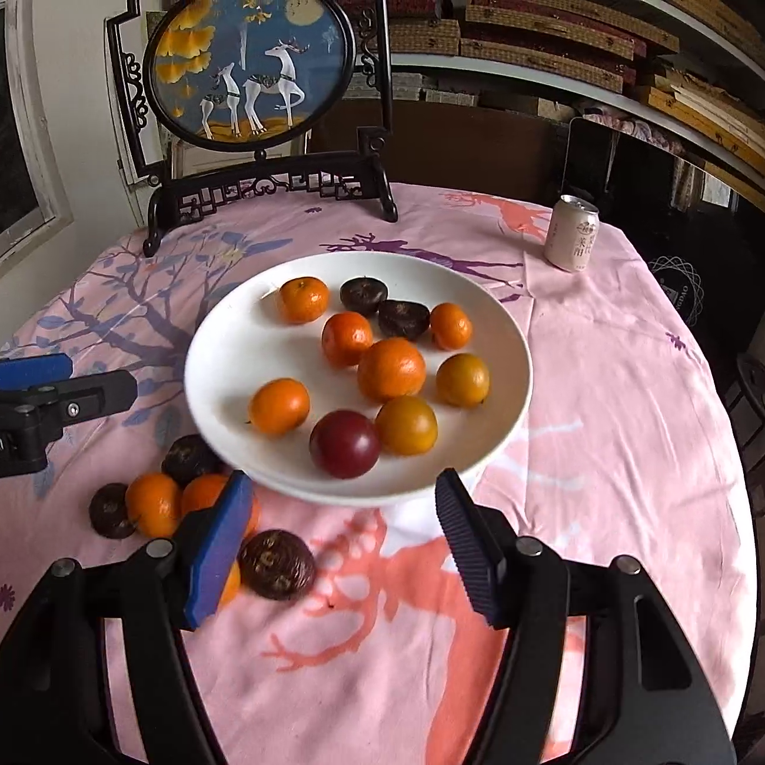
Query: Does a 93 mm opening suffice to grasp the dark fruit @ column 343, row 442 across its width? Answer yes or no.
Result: yes
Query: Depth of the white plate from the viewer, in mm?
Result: 292 mm
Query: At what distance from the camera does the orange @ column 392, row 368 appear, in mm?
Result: 220 mm
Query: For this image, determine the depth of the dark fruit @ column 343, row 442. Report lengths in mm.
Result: 193 mm
